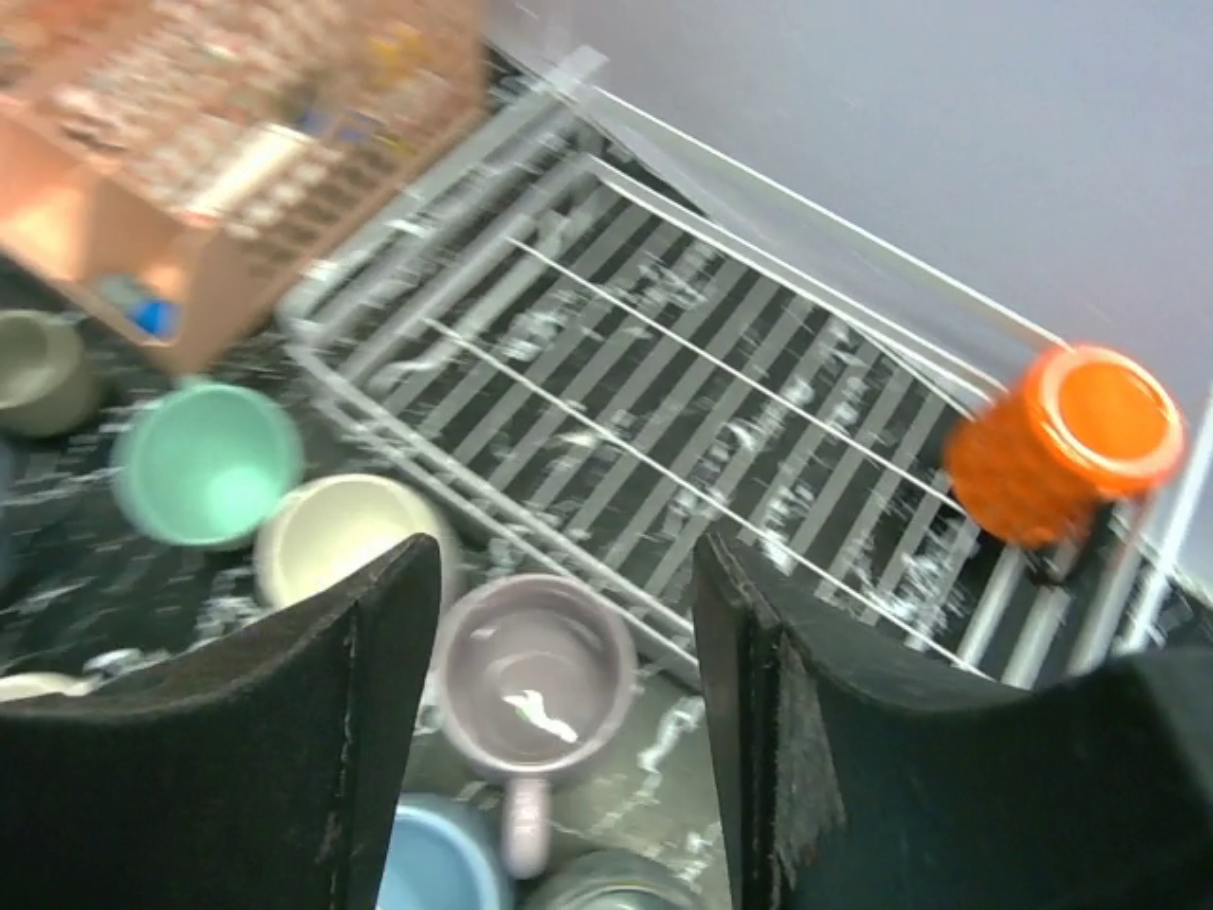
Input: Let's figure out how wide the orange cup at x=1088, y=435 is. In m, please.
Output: 0.072
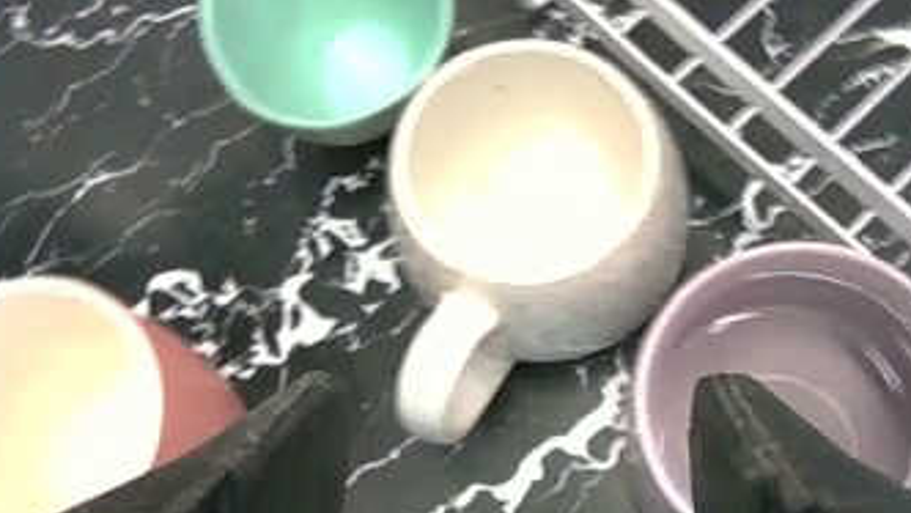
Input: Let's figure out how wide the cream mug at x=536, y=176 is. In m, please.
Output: 0.086
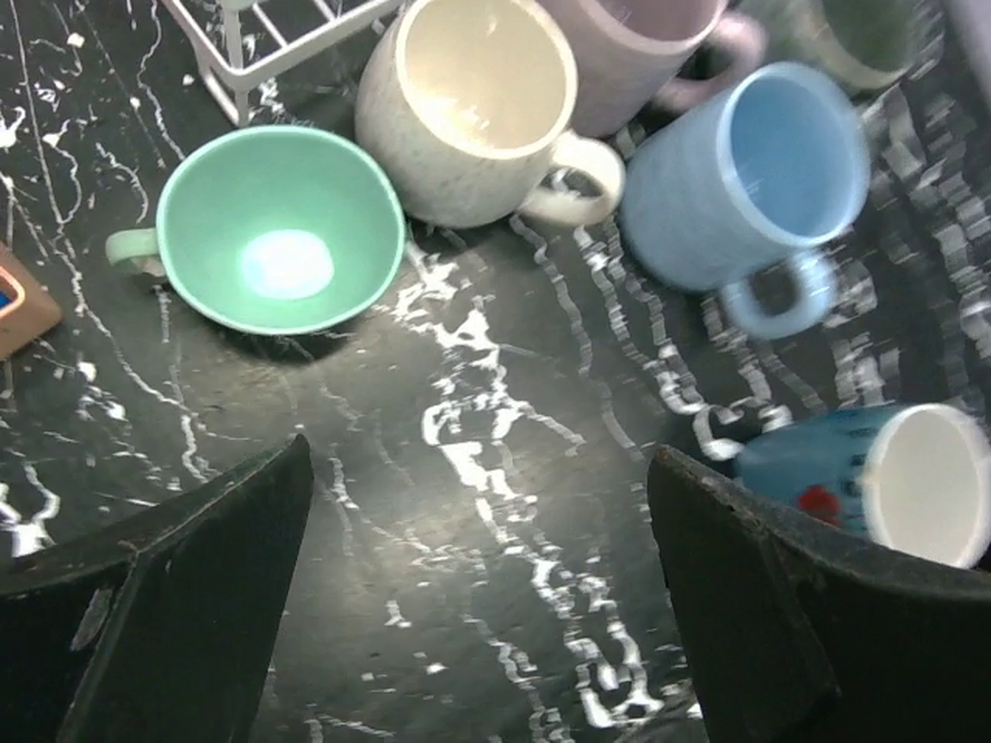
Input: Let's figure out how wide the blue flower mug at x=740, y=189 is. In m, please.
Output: 0.106
